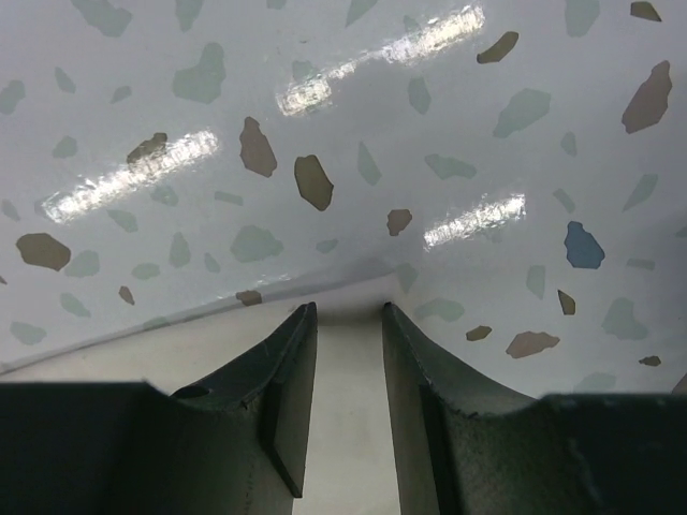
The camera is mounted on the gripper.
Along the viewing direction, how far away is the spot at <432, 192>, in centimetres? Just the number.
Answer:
15.3
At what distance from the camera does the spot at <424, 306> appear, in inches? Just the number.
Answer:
6.6
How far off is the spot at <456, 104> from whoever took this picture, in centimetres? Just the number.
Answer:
14.2
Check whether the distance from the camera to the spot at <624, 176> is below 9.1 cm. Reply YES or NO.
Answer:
NO
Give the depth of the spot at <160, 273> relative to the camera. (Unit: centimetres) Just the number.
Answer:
16.8
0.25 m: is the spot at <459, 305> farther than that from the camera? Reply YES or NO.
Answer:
NO
